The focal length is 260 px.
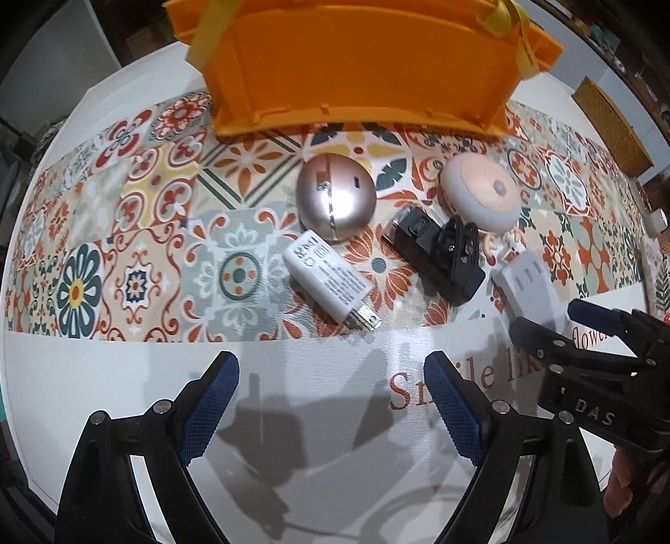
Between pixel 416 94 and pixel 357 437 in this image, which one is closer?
pixel 357 437

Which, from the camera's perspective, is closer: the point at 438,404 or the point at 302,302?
the point at 438,404

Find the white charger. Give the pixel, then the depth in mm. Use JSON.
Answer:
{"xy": [330, 283], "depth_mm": 126}

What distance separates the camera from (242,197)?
0.179m

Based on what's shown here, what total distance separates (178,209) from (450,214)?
21.2 cm

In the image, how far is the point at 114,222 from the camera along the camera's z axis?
172 millimetres

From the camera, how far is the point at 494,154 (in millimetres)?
207

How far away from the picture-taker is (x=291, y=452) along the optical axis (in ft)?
0.431

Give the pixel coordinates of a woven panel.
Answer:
(612, 125)

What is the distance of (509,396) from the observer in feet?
0.470

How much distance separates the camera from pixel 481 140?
21.2 centimetres

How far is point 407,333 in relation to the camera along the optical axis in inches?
6.12

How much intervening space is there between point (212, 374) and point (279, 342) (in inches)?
2.57

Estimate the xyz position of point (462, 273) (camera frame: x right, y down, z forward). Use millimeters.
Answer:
(62, 0, 115)

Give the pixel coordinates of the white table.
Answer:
[103, 386]

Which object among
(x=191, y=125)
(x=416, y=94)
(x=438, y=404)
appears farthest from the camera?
(x=191, y=125)

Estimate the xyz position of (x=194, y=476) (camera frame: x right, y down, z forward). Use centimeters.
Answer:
(-10.1, 14.4, 12.0)

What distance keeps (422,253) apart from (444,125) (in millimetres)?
137

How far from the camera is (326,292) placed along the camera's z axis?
12.5cm

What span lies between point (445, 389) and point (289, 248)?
9.8 centimetres
